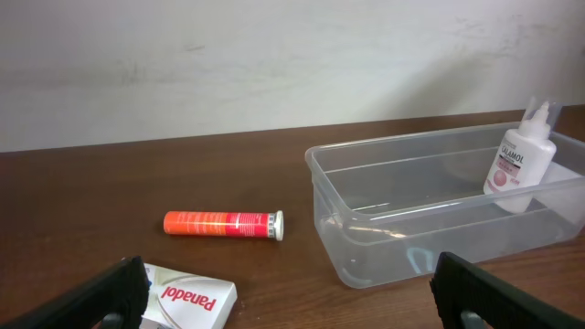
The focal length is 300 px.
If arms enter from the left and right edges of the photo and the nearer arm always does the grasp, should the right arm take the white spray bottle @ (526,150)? yes
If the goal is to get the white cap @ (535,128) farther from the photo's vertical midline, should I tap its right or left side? left
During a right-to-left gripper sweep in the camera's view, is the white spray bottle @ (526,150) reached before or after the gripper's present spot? before
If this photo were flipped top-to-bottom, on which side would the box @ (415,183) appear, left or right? right
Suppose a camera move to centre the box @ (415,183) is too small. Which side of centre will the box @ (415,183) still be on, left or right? right
